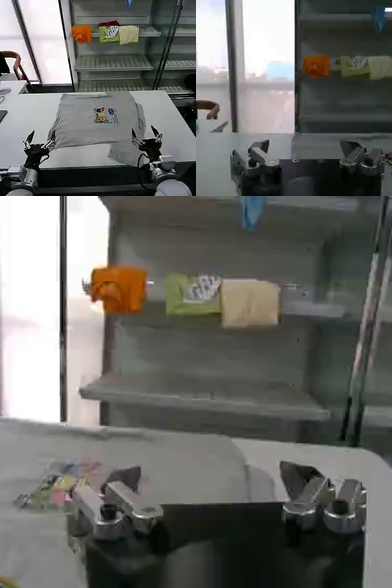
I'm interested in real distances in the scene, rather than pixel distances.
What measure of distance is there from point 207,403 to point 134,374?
44.1 centimetres

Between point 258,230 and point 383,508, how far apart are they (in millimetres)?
1327

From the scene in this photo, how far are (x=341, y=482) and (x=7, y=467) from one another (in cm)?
51.8

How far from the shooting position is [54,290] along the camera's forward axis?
71.40 inches

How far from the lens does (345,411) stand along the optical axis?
1.15 meters

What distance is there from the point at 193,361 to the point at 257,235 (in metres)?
0.61

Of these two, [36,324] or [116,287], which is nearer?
[116,287]

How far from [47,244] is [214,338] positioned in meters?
0.98

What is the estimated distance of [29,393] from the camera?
1.95 meters

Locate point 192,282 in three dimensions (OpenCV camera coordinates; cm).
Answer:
(-1.2, -36.5, 118.9)

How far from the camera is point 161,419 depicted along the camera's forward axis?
163.5 cm

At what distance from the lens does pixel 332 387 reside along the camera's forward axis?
1.43m

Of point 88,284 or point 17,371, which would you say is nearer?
point 88,284

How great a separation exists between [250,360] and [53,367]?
1052 mm

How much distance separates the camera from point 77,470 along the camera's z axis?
1.751 ft

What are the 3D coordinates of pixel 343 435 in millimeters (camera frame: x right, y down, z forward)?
(494, 144, 1164)

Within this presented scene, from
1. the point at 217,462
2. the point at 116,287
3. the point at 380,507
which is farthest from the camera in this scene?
the point at 116,287

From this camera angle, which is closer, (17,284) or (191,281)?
(191,281)

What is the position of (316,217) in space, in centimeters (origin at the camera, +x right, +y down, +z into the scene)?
(43.7, -62.8, 126.6)

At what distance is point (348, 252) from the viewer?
1.37m

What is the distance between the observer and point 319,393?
144.9 centimetres

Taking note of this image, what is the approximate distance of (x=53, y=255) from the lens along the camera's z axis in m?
1.78

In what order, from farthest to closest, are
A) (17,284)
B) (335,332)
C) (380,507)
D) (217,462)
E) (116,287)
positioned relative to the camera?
1. (17,284)
2. (335,332)
3. (116,287)
4. (217,462)
5. (380,507)
